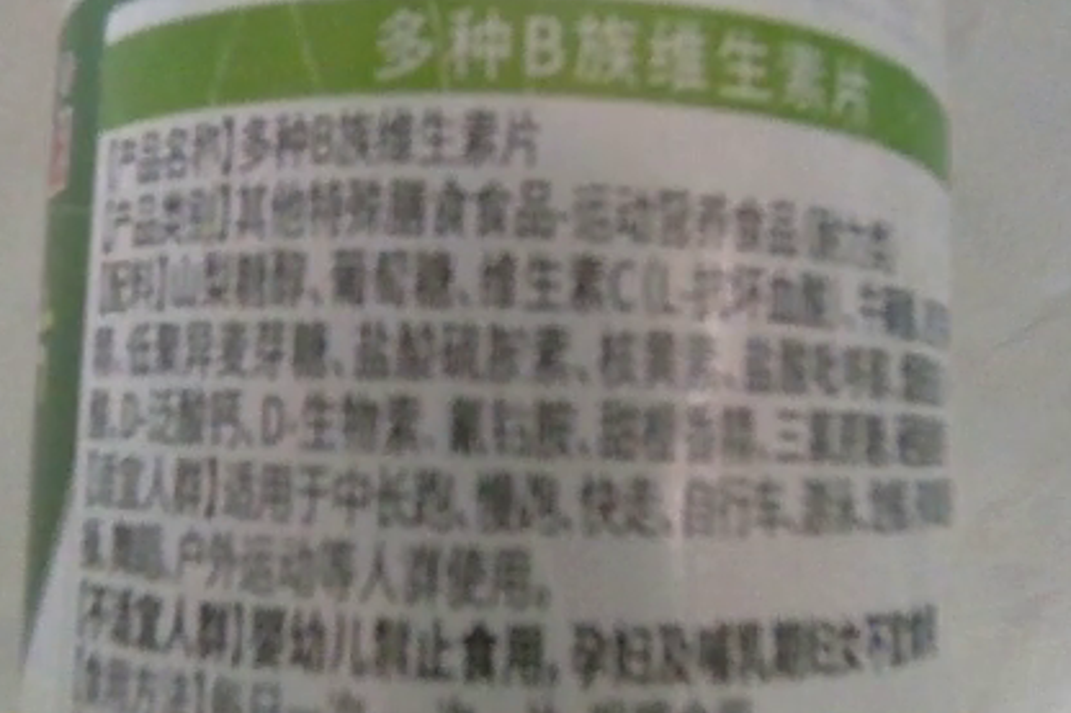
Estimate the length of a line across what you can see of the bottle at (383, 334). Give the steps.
Physical size ≈ 5.1 cm
Edge pixels: (45, 334), (946, 334)
Size in the image = 946 − 45 = 901 px
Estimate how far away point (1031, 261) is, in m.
0.20
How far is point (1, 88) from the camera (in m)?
0.20
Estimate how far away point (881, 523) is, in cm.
5.1
